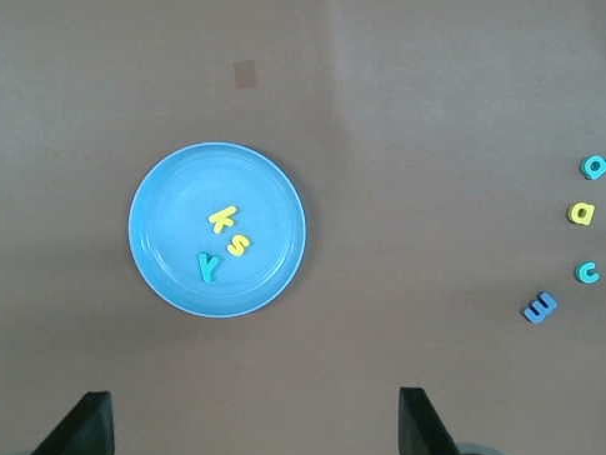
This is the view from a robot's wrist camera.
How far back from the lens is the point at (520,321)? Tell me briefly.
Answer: Looking through the camera, the point at (520,321) is about 592 mm away.
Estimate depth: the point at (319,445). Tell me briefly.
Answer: The distance from the camera to the point at (319,445) is 608 mm.
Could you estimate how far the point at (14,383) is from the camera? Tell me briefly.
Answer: From where the picture was taken, the point at (14,383) is about 583 mm away.
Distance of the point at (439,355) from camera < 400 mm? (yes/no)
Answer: No.
